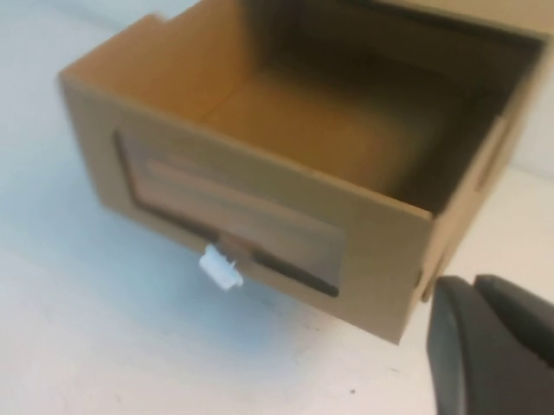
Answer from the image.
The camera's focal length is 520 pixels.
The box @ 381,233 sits 28.8 cm from the camera.
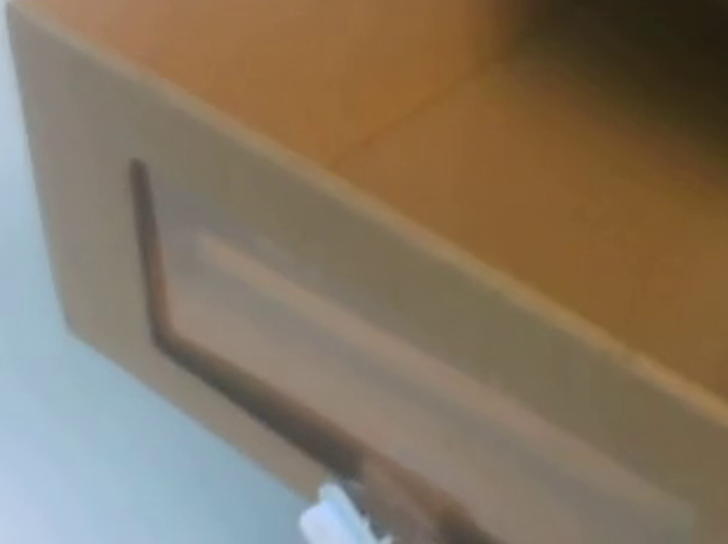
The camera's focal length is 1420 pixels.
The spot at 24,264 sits 69.7 cm from the camera.
